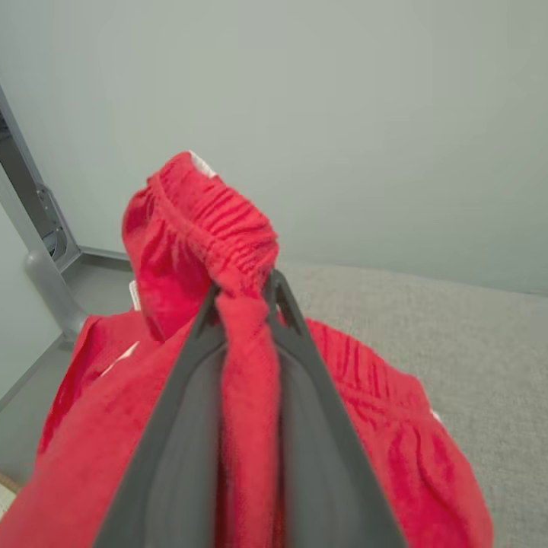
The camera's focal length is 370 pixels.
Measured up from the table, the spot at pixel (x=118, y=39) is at 6.2 in.
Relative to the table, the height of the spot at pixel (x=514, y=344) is 0.0 in.
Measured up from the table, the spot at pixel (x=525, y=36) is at 6.0 in.
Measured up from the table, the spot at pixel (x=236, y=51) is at 5.5 in.
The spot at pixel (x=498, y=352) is 0.0 in above the table.
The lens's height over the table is 7.9 in.
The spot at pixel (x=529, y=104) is 3.3 in above the table.
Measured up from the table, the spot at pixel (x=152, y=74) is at 4.4 in.
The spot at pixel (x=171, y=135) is 0.8 in above the table.
